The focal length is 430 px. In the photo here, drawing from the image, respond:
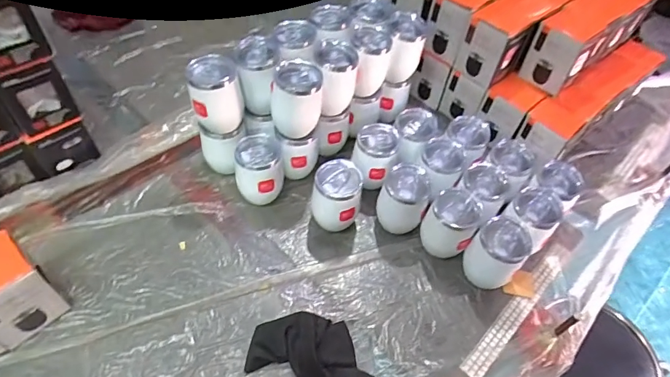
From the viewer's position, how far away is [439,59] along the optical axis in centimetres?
95.8

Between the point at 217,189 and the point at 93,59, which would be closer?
the point at 217,189

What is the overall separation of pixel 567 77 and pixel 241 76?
646 mm

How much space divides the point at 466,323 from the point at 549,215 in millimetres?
230

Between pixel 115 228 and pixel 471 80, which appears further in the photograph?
pixel 471 80

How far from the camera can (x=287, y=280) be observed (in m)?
0.722

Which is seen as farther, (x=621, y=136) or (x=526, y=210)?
(x=621, y=136)

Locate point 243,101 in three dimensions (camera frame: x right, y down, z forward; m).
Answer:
(-0.162, -0.153, 0.761)

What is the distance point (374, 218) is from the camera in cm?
80.8

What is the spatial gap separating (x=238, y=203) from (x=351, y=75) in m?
0.316

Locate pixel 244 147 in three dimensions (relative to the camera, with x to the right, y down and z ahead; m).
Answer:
(-0.158, -0.073, 0.756)

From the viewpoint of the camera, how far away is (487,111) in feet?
3.045

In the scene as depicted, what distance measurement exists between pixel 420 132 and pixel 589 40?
0.380 metres

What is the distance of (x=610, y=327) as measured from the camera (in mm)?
1177

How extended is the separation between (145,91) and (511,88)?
82.1 centimetres

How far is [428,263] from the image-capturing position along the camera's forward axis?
30.15 inches

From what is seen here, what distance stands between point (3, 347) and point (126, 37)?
0.820 m

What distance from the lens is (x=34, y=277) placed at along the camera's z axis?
574mm

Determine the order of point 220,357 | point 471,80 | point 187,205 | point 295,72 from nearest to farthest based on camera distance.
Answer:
point 220,357, point 295,72, point 187,205, point 471,80

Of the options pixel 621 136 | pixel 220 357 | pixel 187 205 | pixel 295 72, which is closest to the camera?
pixel 220 357

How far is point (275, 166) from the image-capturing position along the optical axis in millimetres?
766

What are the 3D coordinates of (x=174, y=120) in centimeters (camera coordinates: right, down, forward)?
(-31.8, -13.4, 85.3)

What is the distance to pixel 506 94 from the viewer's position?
951 millimetres
